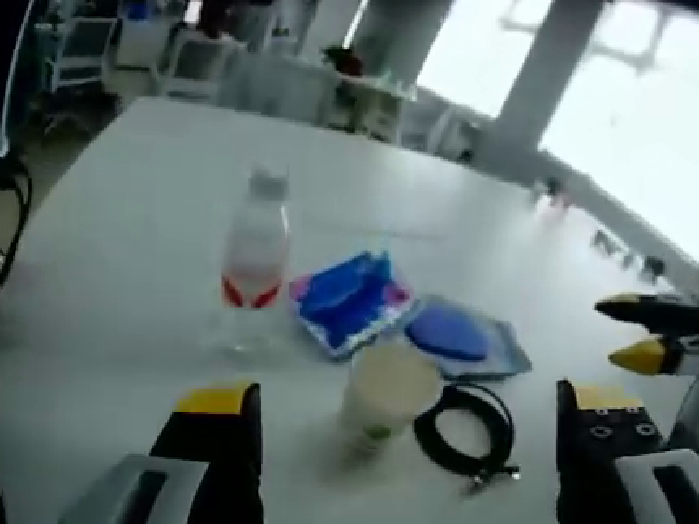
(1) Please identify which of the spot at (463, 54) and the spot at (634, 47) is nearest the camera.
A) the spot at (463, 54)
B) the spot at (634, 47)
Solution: B
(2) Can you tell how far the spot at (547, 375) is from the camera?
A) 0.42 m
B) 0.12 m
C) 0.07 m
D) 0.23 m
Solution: A
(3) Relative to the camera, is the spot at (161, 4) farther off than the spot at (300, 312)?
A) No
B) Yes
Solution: B
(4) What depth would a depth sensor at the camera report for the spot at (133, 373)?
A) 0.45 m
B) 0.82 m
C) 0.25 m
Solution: C
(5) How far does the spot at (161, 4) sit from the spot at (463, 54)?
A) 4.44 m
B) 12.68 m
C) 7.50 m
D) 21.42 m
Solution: A
